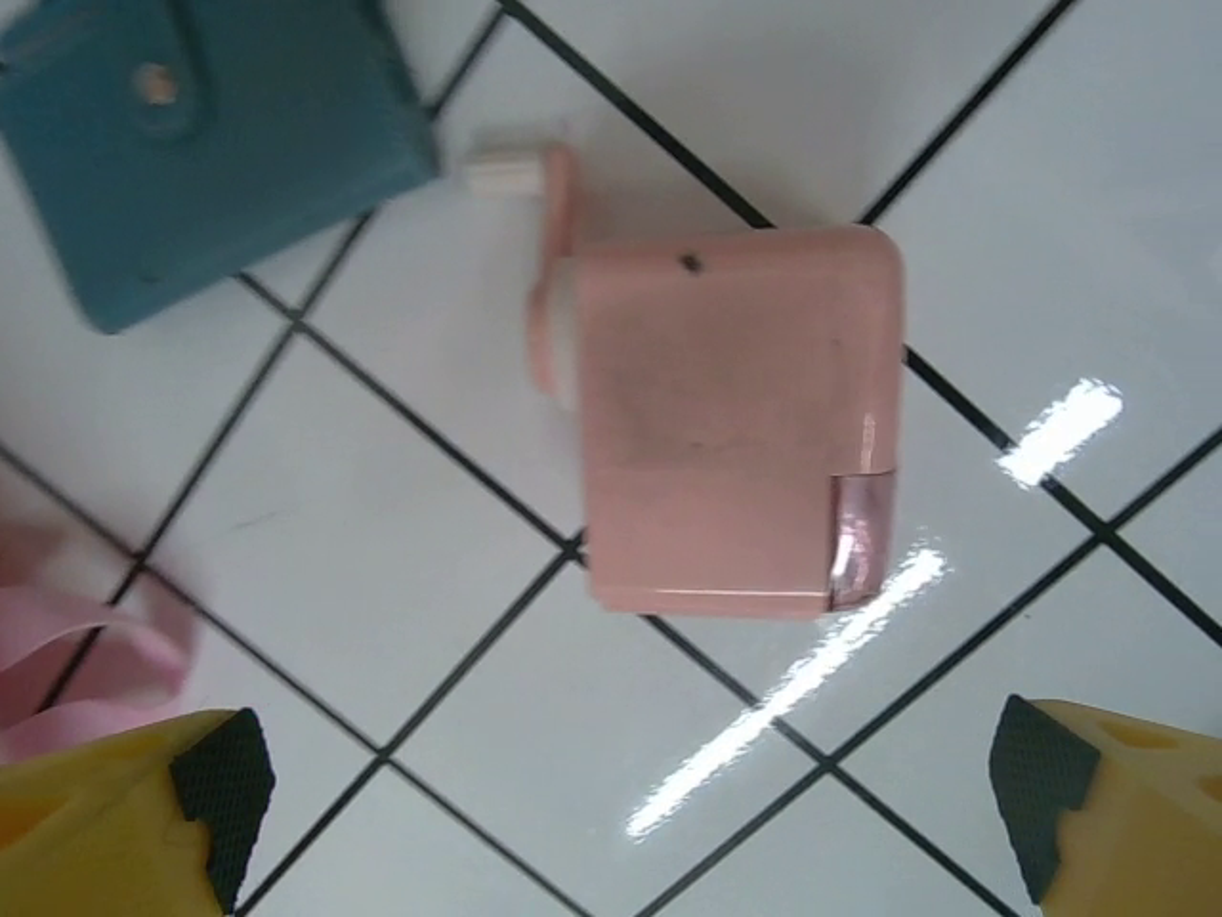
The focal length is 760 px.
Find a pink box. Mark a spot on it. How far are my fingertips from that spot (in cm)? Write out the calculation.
Where the fingertips would meet: at (627, 745), depth ≈ 9.3 cm
Pink box: at (726, 421), depth ≈ 14.4 cm
Ahead = object depth - fingertip depth = 14.4 - 9.3 = 5.1 cm
Right of the fingertips ≈ 2.0 cm
Down from the fingertips ≈ -4.3 cm
Distance = √(ahead² + right² + down²) = √(5.1² + 2.0² + (-4.3)²) = 7.0 cm
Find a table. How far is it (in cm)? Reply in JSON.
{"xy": [1070, 172], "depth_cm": 17.3}
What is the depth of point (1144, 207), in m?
0.173
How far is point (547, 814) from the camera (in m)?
0.242
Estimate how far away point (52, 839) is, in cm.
6.2
